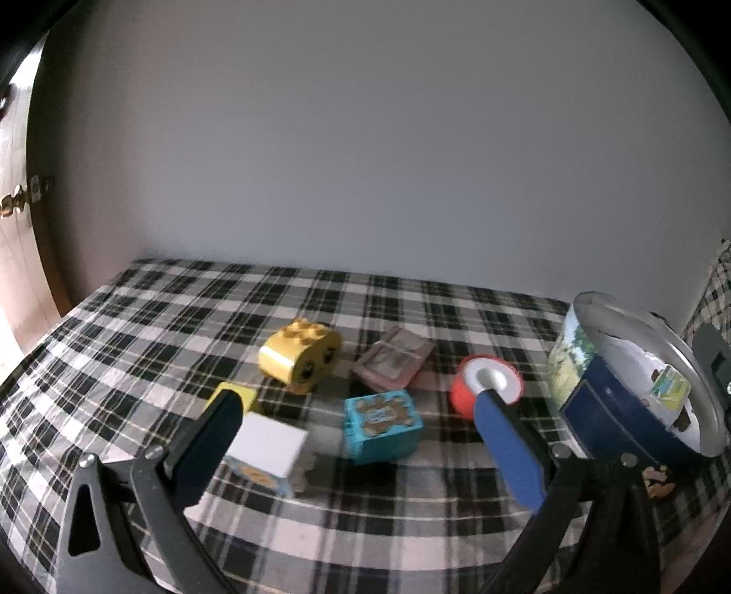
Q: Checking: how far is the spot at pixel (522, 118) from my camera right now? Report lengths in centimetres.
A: Maybe 24.4 centimetres.
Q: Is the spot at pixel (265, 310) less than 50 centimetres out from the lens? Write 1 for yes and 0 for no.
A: 1
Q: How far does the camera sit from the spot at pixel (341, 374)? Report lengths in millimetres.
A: It's about 222 millimetres away.
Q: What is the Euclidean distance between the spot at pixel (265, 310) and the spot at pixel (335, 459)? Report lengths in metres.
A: It comes to 0.186 metres.
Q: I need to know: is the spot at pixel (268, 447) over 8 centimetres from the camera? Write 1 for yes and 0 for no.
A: 1
